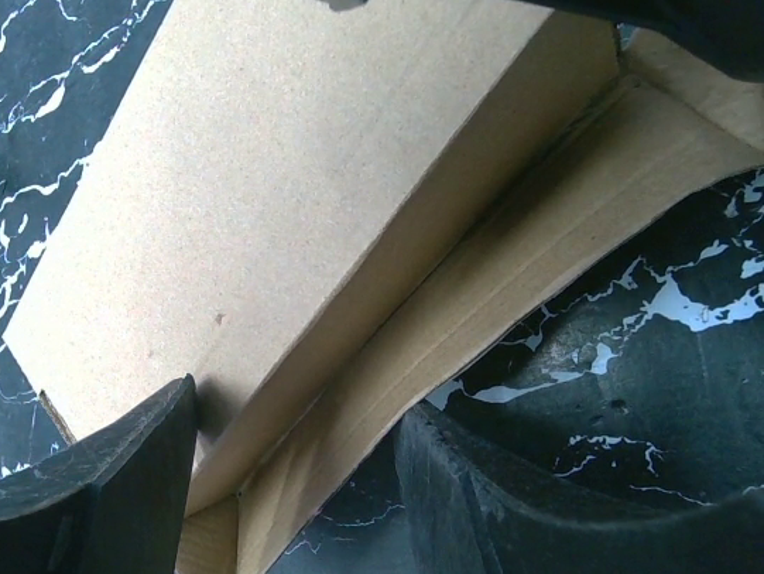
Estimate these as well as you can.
Operator: Tell me the distance from the viewpoint to the cardboard at [298, 157]. Reply in plain English.
Robot: Roughly 128 millimetres from the viewpoint.
